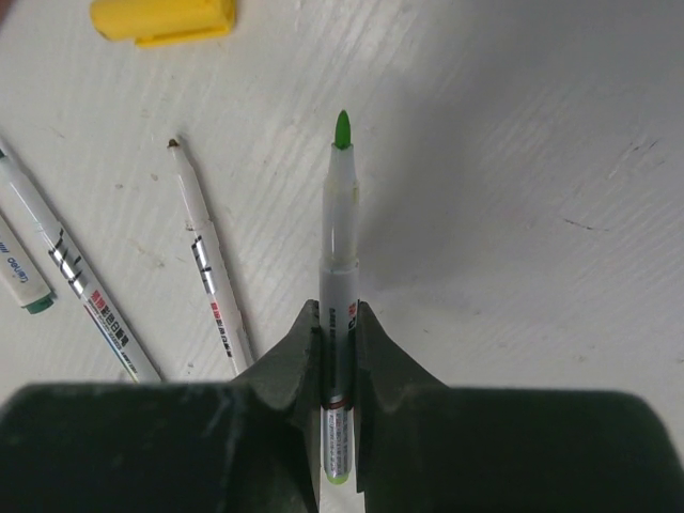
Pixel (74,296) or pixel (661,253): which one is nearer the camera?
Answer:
pixel (661,253)
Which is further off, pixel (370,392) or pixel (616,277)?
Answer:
pixel (616,277)
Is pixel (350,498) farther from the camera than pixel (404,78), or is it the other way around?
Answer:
pixel (350,498)
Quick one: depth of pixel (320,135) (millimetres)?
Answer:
129
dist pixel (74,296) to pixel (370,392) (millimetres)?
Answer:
180
